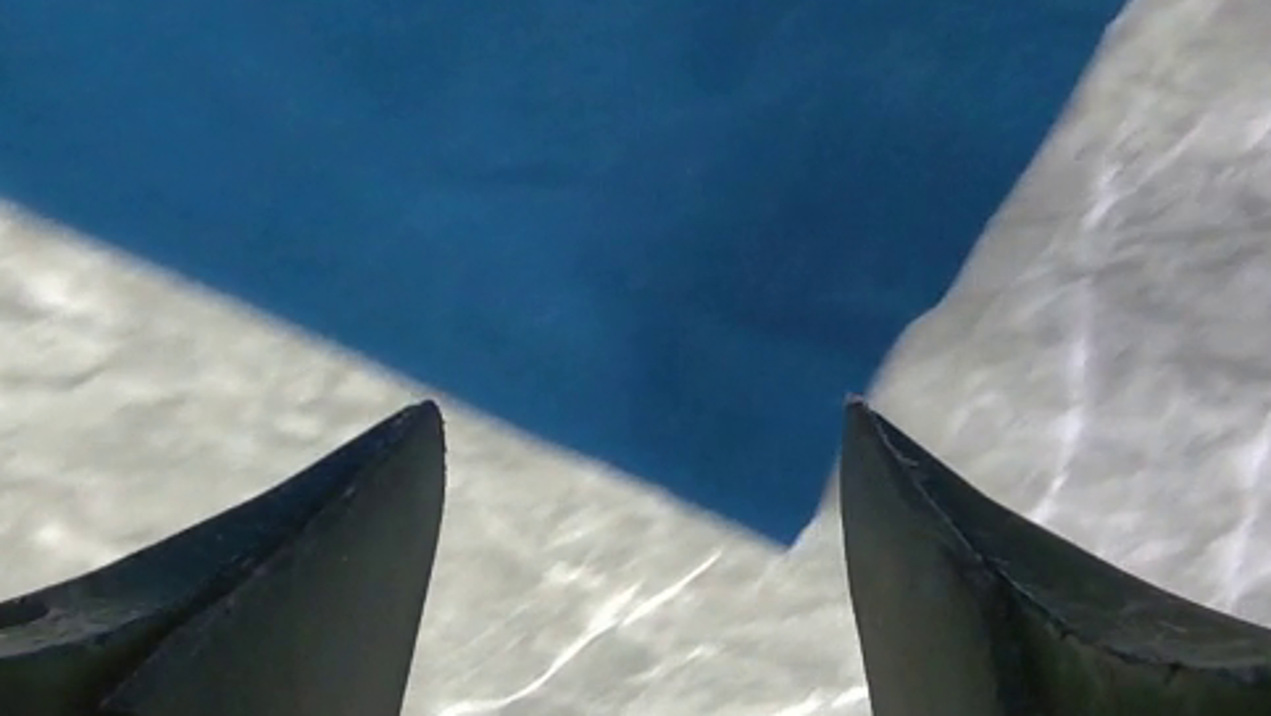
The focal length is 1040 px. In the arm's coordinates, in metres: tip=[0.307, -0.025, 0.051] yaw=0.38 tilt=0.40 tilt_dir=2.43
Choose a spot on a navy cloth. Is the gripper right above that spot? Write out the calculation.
Navy cloth: at (590, 77)
Going straight down, the gripper lands at: (686, 302)
Gap right in the picture ≈ -0.017 m
Gap up in the picture ≈ 0.038 m
Picture right, in the arm's axes = (cos(yaw), sin(yaw)) = (cos(0.38), sin(0.38)) = (0.929, 0.371)
Picture up, in the arm's axes = (-sin(yaw), cos(yaw)) = (-0.371, 0.929)
Move = gap right × picture right + gap up × picture up = -0.017 × (0.929, 0.371) + 0.038 × (-0.371, 0.929) = (-0.030, 0.029) m
Target = tip + move = (0.307, -0.025) + (-0.030, 0.029) = (0.277, 0.004) m
Length of the move = √((-0.030)² + 0.029²) = 0.042 m
Lined up (within 0.02 m)? 0.042 ≥ 0.02, so no
